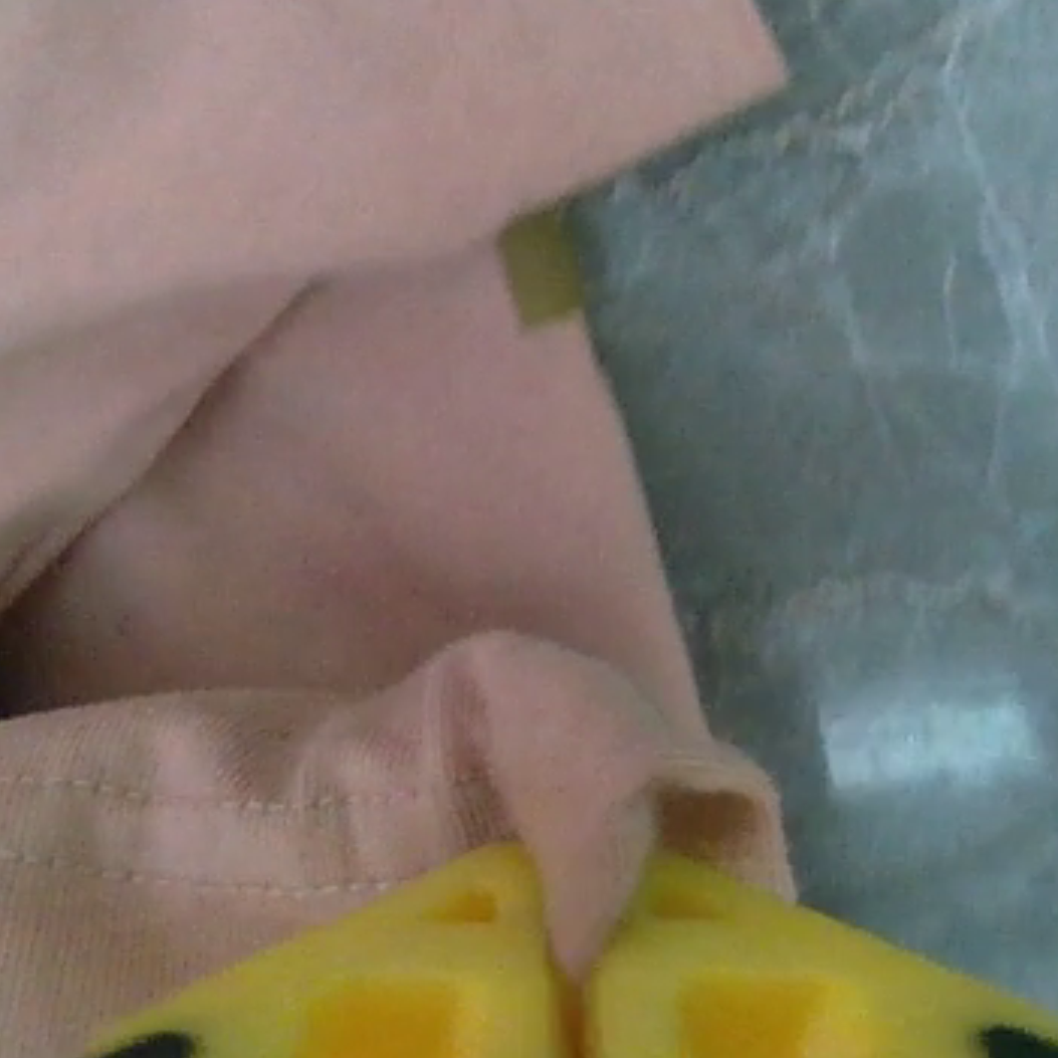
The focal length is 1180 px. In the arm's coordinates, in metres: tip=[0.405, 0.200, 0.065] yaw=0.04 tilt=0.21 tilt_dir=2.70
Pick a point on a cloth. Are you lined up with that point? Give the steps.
Cloth: pixel (128, 559)
Spot straight below the gripper: (643, 677)
Gap right in the picture: about -0.060 m
Gap up in the picture: about 0.008 m
Picture right, in the arm's axes = (cos(yaw), sin(yaw)) = (cos(0.04), sin(0.04)) = (0.999, 0.040)
Picture up, in the arm's axes = (-sin(yaw), cos(yaw)) = (-0.040, 0.999)
Move = gap right * picture right + gap up * picture up = -0.060 * (0.999, 0.040) + 0.008 * (-0.040, 0.999) = (-0.060, 0.006) m
Goal = tip + move = (0.405, 0.200) + (-0.060, 0.006) = (0.345, 0.206) m
Length of the move = sqrt((-0.060)^2 + 0.006^2) = 0.060 m
Lined up (within 0.02 m)? 0.060 >= 0.02, so no
